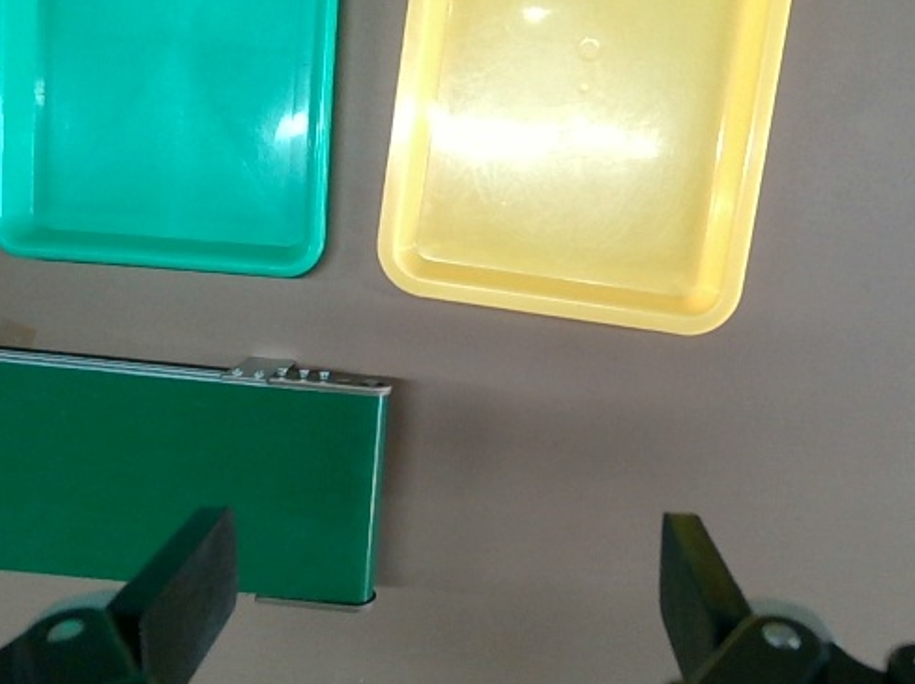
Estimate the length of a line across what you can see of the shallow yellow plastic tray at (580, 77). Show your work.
Real size ≈ 26.1 cm
Edge pixels: (404, 52), (771, 105)
Apparent size = sqrt((771 - 404)^2 + (105 - 52)^2) = 371 px
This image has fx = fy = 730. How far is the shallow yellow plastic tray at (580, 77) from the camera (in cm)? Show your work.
Depth = focal length * real size / apparent size = 730 * 26.1 / 371 = 51.4 cm
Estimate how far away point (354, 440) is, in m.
0.494
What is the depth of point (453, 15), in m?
0.534
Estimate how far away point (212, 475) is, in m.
0.494
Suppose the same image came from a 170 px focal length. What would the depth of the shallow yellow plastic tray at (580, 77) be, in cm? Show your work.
Depth = focal length * real size / apparent size = 170 * 26.1 / 371 = 12.0 cm
